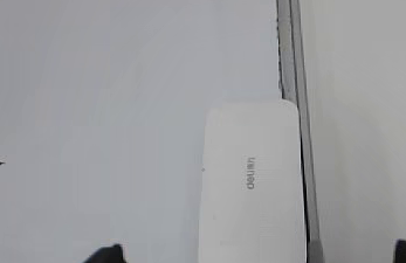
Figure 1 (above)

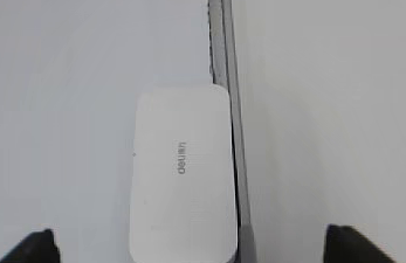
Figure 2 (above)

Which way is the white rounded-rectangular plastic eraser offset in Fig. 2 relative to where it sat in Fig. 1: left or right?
left
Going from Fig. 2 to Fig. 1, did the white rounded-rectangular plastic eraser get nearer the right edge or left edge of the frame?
right edge
